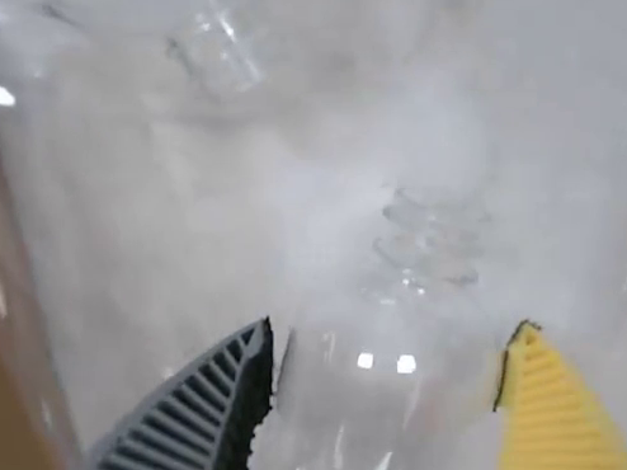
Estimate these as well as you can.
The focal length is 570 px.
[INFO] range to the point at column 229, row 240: 143 mm.
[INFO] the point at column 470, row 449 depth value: 154 mm.
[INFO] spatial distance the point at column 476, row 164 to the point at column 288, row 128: 43 mm.
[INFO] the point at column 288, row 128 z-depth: 132 mm.
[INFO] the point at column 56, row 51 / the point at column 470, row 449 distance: 144 mm.
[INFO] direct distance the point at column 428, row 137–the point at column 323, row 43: 31 mm.
